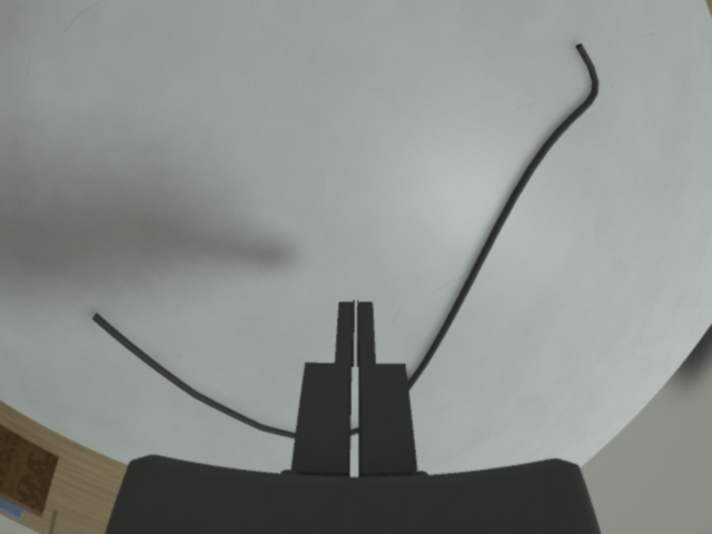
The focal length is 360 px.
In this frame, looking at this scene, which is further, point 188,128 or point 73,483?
point 73,483

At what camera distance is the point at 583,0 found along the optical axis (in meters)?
0.154

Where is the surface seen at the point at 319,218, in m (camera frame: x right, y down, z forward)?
(-0.019, -0.026, 0.188)

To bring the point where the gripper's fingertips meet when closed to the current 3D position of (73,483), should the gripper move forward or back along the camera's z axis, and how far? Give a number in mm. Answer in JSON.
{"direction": "forward", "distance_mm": 1392}

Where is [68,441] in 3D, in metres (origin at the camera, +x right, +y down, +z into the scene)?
(-1.611, 0.976, 1.378)

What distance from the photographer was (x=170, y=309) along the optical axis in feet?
0.627

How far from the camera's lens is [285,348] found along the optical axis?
8.80 inches

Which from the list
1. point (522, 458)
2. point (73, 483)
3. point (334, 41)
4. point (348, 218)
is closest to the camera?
point (334, 41)

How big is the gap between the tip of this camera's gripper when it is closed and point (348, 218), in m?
0.054

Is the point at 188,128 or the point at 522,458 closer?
the point at 188,128

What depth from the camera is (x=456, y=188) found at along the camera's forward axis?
19.9cm

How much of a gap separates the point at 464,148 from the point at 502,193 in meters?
0.041

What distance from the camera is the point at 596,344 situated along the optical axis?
0.328 m

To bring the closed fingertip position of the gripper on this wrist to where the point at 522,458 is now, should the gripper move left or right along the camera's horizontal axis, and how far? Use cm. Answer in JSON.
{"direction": "right", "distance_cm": 23.8}

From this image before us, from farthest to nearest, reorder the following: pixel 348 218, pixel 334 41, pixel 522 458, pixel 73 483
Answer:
pixel 73 483
pixel 522 458
pixel 348 218
pixel 334 41

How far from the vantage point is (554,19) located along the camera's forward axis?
0.520ft

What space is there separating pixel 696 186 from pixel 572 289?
0.735 feet

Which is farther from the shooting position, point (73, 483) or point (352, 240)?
point (73, 483)

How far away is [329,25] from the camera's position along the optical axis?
0.142m

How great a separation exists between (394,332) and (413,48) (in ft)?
0.574

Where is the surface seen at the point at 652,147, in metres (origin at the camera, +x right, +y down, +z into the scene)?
(0.256, -0.103, 0.222)

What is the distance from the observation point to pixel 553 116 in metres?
0.190

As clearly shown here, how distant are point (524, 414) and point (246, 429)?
0.973 ft

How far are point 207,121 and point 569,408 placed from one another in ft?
1.614

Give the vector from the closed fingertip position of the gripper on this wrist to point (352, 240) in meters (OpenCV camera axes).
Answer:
(-0.002, -0.037, 0.030)

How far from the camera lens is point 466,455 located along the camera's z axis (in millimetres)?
362

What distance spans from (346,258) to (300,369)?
3.45 inches
